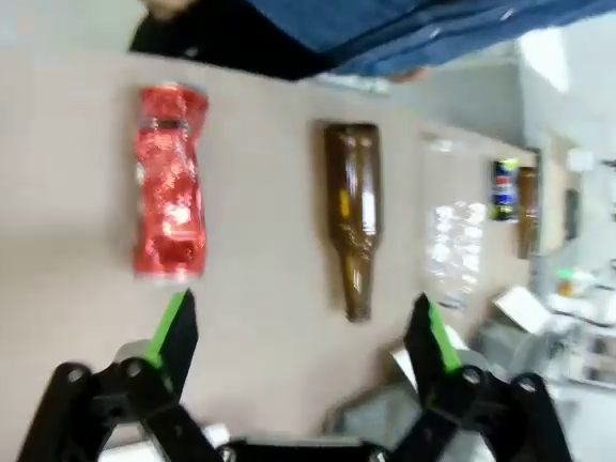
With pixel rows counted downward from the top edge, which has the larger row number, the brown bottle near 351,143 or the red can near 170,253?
The red can

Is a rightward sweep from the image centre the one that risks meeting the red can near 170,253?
No

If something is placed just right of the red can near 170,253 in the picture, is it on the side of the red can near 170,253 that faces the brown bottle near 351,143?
Yes

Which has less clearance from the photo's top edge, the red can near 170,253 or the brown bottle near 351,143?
The brown bottle

